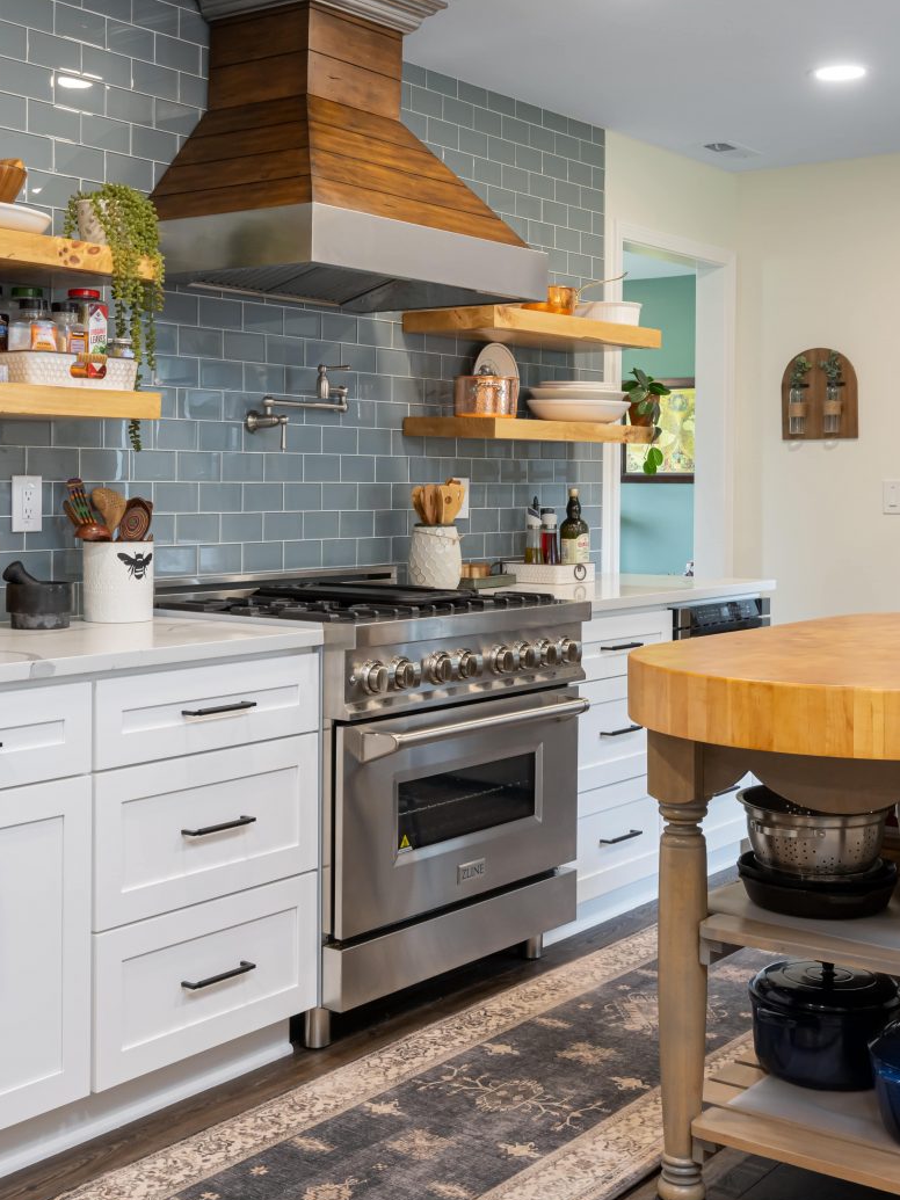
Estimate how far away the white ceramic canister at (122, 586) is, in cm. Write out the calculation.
Endpoints: (116, 541), (116, 623)
True size ≈ 17.6 cm
Size in pixels = 623 - 541 = 82 px
Focal length ≈ 1560 px
Distance from the camera = focal length * true size / size in pixels = 1560 * 17.6 / 82 = 334.8 cm
